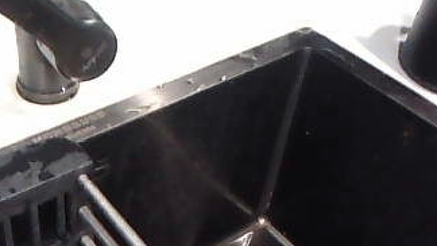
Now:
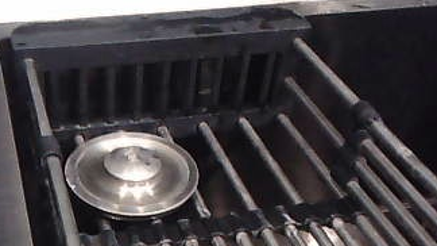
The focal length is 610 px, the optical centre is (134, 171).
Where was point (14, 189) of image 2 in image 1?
out of view
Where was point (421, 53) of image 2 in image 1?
[203, 129]
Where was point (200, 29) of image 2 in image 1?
out of view
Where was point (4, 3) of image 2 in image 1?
out of view
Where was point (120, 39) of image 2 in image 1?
out of view
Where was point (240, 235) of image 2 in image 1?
out of view
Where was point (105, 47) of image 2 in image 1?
out of view
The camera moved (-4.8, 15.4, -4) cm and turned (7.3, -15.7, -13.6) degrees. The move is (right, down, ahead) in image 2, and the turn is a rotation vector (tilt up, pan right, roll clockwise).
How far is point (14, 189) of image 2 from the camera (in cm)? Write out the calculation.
In image 1: out of view, so can't triangulate
Estimated depth ~ 28.8 cm
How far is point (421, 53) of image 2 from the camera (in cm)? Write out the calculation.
In image 1: (203, 129)
Lens distortion: small
With the camera's turn undone = (203, 129) rotated by (-7.3, 15.7, 13.6) degrees = (380, 246)
Disparity in y = 246 - 53 = 193 px
Pixels from centre = 246 - 171 = 75 px
Depth = (focal length * move down - pixels from centre * move ahead) / disparity = (610 * 15.4 - 75 * (-4)) / 193 = (9394 - (-300)) / 193 = 9694 / 193 = 50.2 cm
